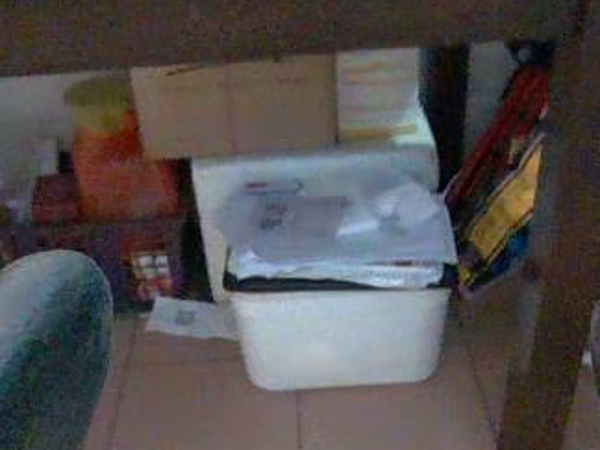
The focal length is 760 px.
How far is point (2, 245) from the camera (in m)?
1.257
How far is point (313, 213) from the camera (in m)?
1.094
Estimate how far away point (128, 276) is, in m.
1.307
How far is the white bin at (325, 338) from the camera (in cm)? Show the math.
Actual size: about 29.2 cm
Edge pixels: (242, 339), (442, 338)
Size in the image = sqrt((442 - 242)^2 + (339 - 338)^2) = 200 px
Depth = focal length * actual size / size in the image = 760 * 29.2 / 200 = 111.0 cm
